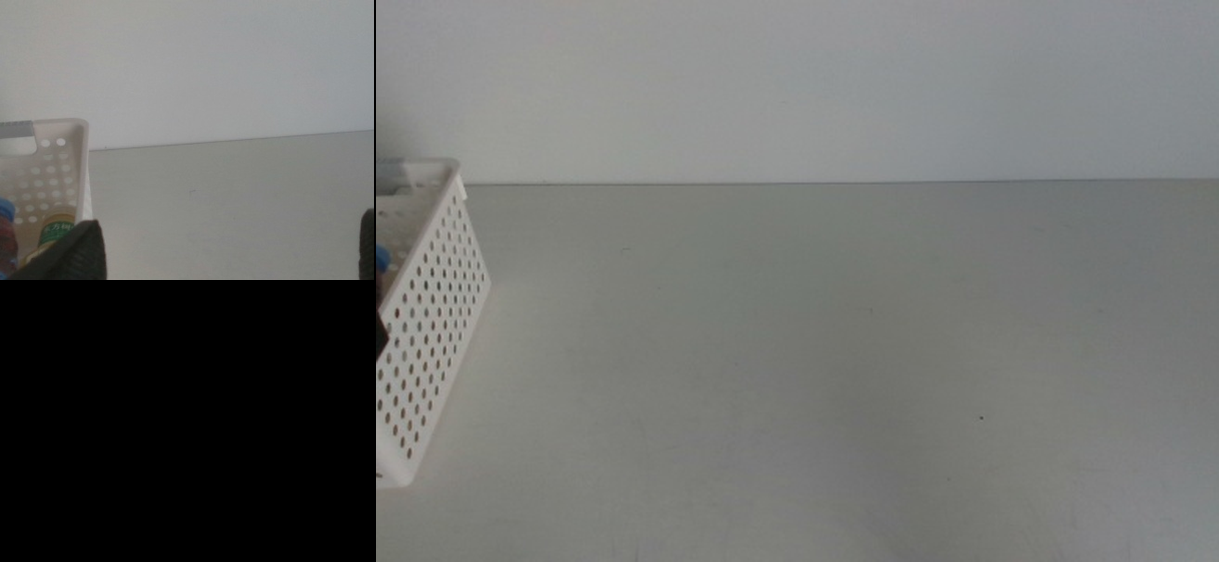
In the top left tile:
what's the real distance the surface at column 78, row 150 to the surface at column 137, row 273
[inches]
around 5.8 inches

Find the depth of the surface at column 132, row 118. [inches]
around 25.1 inches

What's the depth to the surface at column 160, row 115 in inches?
around 25.2 inches

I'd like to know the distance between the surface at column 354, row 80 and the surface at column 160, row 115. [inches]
around 12.1 inches

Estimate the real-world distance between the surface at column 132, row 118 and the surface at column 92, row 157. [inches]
around 3.4 inches

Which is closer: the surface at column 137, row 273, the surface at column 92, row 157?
the surface at column 137, row 273

